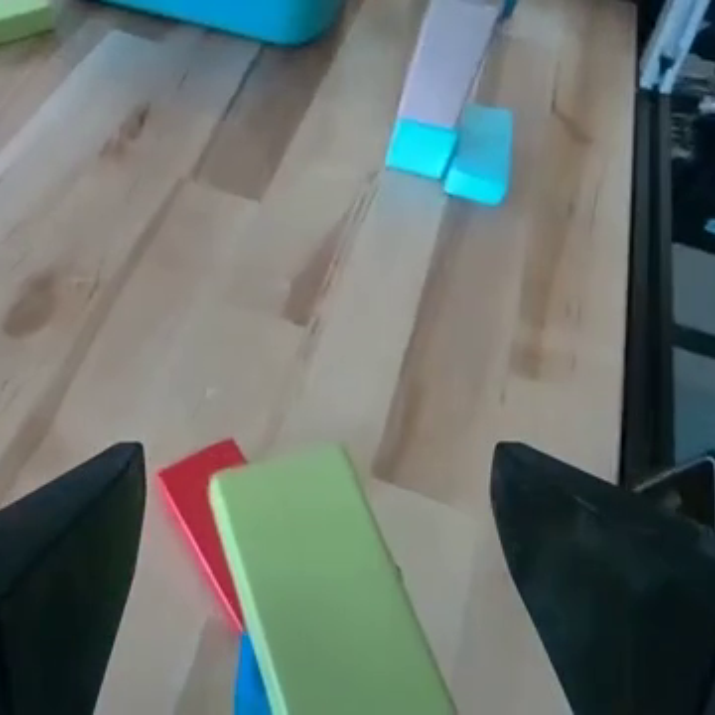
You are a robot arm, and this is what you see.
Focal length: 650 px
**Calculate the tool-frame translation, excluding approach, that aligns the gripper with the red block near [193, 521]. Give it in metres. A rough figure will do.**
0.03 to the left; 0.07 down

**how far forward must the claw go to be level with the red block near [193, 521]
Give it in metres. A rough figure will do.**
0.09

